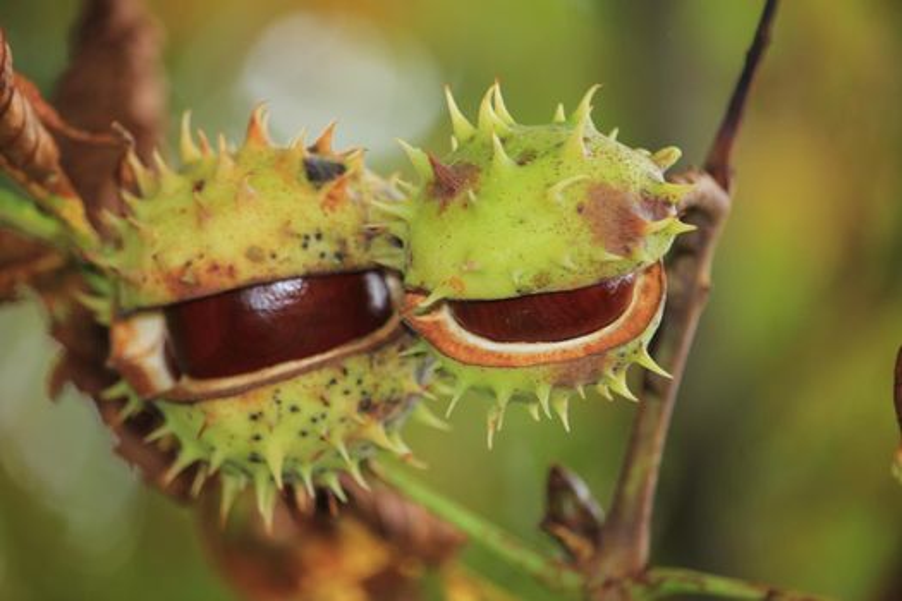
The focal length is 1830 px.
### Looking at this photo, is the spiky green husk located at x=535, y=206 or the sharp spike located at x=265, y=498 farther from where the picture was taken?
The sharp spike.

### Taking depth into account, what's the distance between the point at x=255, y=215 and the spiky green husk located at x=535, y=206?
2.1 inches.

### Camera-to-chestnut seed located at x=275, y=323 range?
12.0 inches.

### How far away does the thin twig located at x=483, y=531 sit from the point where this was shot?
12.6 inches.

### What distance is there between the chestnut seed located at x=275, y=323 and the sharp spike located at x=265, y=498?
1.2 inches.

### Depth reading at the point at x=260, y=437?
11.9 inches.

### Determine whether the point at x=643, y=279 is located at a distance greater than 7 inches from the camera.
Yep.

